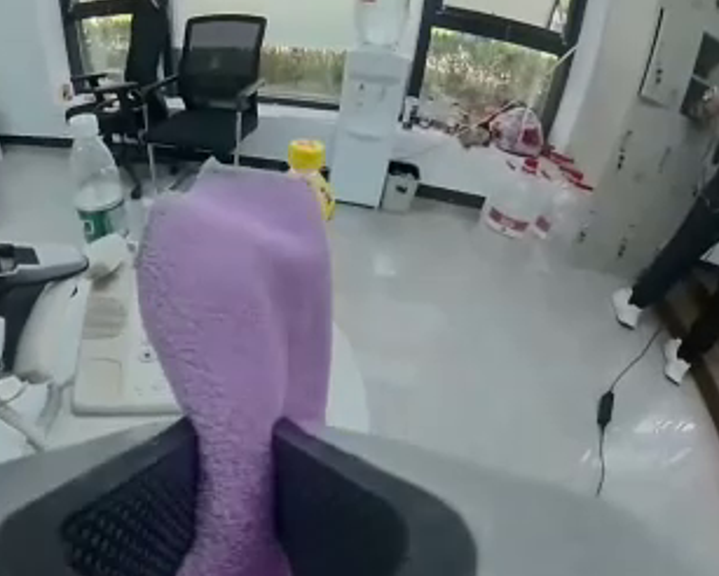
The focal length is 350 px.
- depth at the surface at (141, 146): 1.86 m
- distance to the phone at (106, 338) minus distance to the cloth at (233, 326): 0.23 m
- more distant: the surface at (413, 200) or the surface at (380, 48): the surface at (413, 200)
- the surface at (45, 158) z-depth: 1.91 m
- the surface at (394, 209) distance to camera: 2.11 m
- dist the phone at (106, 338) to the cloth at (233, 326): 0.34 m
